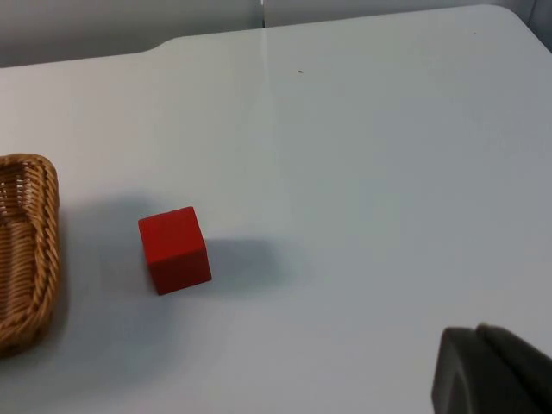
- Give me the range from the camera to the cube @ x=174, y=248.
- Approximately 43.2 cm
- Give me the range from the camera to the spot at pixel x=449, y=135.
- Approximately 58.8 cm
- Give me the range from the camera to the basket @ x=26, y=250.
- Approximately 48.0 cm
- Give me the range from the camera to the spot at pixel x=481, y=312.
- Approximately 44.0 cm
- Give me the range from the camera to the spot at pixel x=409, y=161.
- Approximately 56.4 cm
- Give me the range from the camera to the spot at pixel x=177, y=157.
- Approximately 58.3 cm
